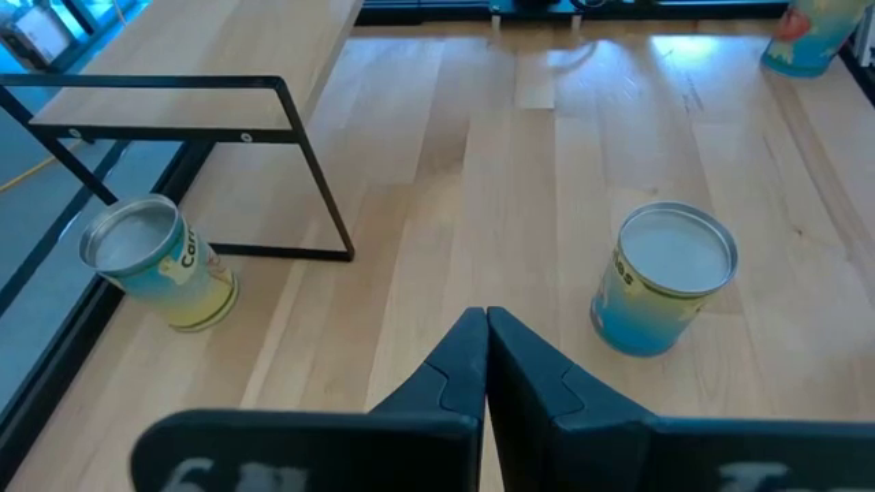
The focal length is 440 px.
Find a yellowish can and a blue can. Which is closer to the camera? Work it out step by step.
Yellowish can: at (157, 260), depth ≈ 30.1 cm
Blue can: at (663, 279), depth ≈ 25.7 cm
Depths: 25.7 < 30.1
Closer: blue can
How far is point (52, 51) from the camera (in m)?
2.265
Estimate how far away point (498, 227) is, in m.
0.407
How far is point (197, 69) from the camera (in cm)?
32.8
